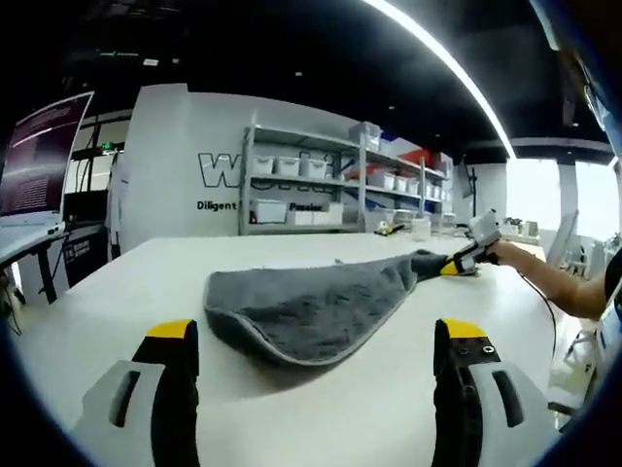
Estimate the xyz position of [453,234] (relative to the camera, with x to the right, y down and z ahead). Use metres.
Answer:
(1.017, 0.012, 1.274)

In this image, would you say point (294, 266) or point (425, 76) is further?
point (425, 76)

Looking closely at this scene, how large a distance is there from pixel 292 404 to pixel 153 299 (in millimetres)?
292

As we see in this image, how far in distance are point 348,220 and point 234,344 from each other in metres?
2.882

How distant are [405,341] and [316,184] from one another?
3024mm

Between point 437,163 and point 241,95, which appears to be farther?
point 437,163

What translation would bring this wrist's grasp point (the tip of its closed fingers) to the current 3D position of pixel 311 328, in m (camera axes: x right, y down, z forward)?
(-0.002, 0.069, 0.116)

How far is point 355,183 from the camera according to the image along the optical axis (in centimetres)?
271.0

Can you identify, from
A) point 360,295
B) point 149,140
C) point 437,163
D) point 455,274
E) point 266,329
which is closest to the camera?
point 266,329

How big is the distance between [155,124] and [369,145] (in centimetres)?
309.6

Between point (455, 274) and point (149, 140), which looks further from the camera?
point (149, 140)

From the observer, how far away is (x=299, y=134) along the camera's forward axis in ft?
7.699

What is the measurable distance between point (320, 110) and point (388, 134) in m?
1.717

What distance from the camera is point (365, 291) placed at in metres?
0.352

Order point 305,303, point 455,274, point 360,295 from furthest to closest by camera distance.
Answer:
point 455,274 → point 360,295 → point 305,303

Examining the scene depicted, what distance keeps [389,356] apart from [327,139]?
2.687m

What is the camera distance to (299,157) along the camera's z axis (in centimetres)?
297.0

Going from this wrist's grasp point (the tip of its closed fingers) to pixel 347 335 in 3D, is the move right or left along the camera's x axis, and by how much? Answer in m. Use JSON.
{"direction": "right", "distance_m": 0.042}

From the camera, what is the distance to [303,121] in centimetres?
290.1

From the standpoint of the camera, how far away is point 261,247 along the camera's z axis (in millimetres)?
776

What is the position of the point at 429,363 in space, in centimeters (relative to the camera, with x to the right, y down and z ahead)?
(12.3, 14.0, 16.5)

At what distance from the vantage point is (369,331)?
23.6cm

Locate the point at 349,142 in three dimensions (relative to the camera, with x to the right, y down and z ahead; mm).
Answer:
(473, -1251, 2634)

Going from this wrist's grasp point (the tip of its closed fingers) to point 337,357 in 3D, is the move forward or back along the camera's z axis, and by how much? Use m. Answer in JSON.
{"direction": "forward", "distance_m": 0.060}

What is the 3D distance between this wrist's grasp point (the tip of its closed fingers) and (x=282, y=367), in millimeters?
99

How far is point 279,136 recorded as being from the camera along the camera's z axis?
2.408 meters

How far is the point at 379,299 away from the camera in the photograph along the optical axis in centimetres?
32.6
